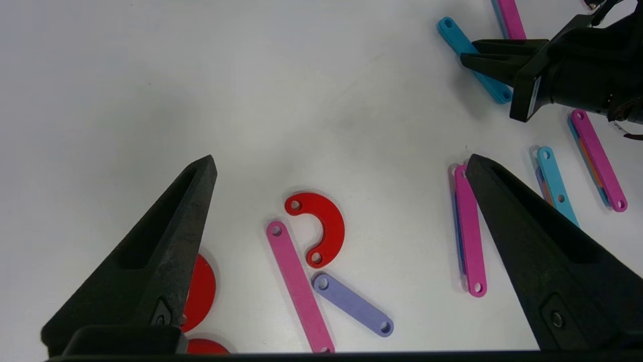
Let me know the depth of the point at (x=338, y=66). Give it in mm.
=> 325 millimeters
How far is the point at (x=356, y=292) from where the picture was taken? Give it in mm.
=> 298 millimeters
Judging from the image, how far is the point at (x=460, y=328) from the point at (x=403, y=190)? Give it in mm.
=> 146 millimeters
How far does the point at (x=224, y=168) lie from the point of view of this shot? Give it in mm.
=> 286 millimeters
